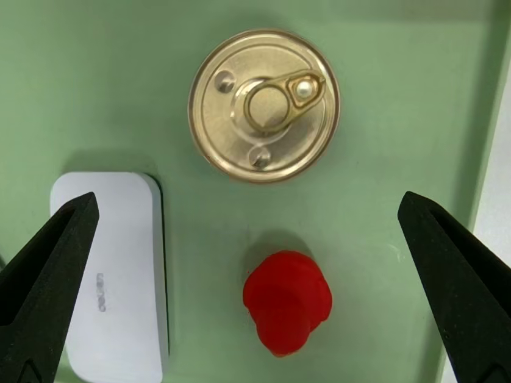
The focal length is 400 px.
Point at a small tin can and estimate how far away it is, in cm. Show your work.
Position in the image: (265, 90)
Opposite edges: (230, 174), (298, 37)
Size in pixels = sqrt((298 - 230)^2 + (174 - 37)^2) = 153 px
True size: about 6.4 cm
Depth = focal length * true size / size in pixels = 400 * 6.4 / 153 = 16.7 cm
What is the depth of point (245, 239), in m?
0.225
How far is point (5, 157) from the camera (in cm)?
24.7
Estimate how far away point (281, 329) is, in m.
0.190
